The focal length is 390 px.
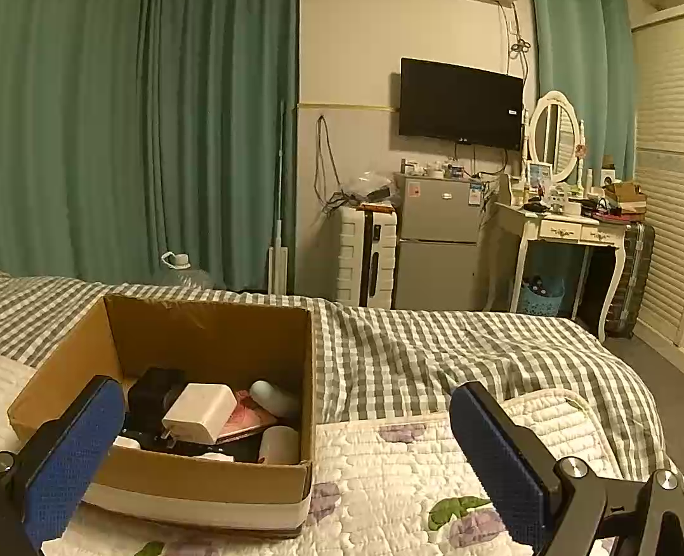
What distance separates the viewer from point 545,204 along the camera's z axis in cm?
176.3

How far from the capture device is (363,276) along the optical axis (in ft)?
6.040

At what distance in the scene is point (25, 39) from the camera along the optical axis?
2.888 feet

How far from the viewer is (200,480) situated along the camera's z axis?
0.206m

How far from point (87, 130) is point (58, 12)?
59.6cm

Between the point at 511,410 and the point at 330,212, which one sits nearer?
the point at 511,410

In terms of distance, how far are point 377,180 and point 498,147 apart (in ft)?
2.559

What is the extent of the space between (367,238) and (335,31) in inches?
47.05

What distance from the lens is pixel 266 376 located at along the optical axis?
15.67 inches

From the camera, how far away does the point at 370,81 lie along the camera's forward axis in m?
1.952

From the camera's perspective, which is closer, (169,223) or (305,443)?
(305,443)

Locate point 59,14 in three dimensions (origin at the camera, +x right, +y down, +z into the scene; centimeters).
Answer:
(-112.0, -109.8, 102.0)

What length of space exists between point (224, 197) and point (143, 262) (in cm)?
63.2

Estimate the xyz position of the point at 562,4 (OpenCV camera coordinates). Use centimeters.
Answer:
(143.7, -163.5, 168.3)

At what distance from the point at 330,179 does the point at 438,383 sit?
6.030ft

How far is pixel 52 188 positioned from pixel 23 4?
78.5 centimetres

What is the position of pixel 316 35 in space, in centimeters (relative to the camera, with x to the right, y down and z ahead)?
(-10.1, -134.6, 188.6)

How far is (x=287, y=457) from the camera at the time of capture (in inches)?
11.74

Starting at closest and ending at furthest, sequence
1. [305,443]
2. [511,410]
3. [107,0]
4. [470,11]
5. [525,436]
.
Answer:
1. [525,436]
2. [305,443]
3. [511,410]
4. [107,0]
5. [470,11]

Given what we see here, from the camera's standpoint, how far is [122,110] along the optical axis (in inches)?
68.26

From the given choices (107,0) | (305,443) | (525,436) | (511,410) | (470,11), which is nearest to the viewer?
(525,436)

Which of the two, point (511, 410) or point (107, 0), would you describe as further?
point (107, 0)

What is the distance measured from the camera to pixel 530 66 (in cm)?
189.1
